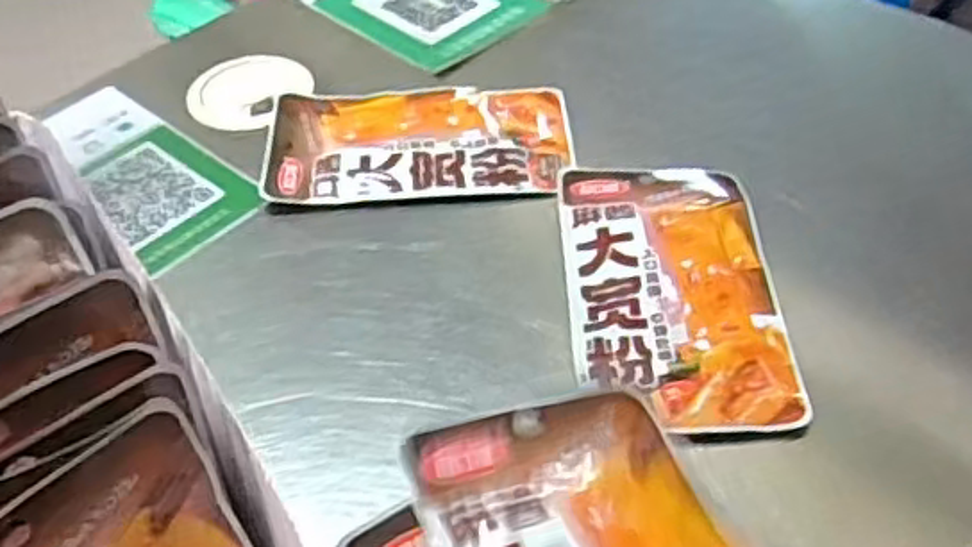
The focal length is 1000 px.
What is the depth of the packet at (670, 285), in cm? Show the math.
Opposite edges: (685, 169), (685, 434)
True span: about 11.5 cm
Apparent span = 434 - 169 = 265 px
Distance from the camera = focal length * true span / apparent span = 1000 * 11.5 / 265 = 43.4 cm
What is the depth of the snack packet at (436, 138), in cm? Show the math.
Opposite edges: (266, 152), (571, 136)
True span: about 15.7 cm
Apparent span = sqrt((571 - 266)^2 + (152 - 136)^2) = 305 px
Distance from the camera = focal length * true span / apparent span = 1000 * 15.7 / 305 = 51.5 cm
